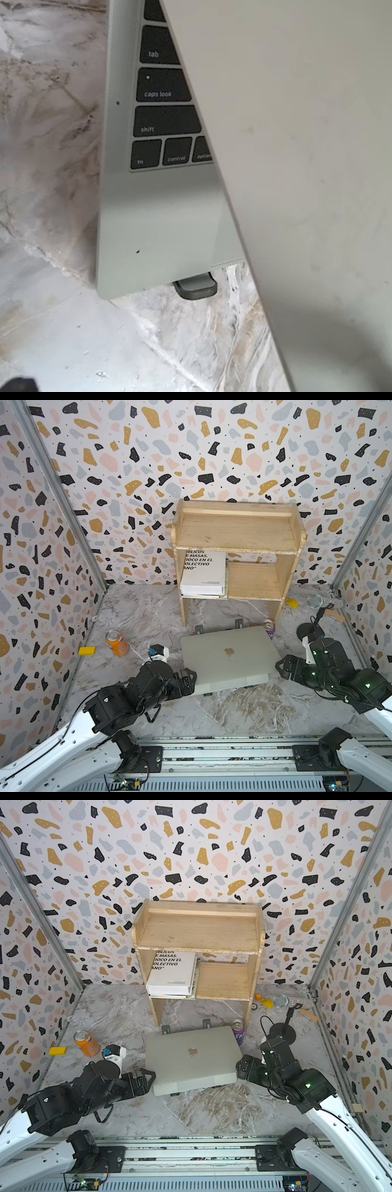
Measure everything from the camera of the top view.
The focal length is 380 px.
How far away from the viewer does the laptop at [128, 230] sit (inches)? 9.4 in
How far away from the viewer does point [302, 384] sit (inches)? 3.4 in
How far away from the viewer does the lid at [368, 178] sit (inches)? 4.9 in
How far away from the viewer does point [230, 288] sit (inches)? 12.3 in
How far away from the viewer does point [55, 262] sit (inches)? 10.3 in
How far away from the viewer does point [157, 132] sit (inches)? 8.2 in
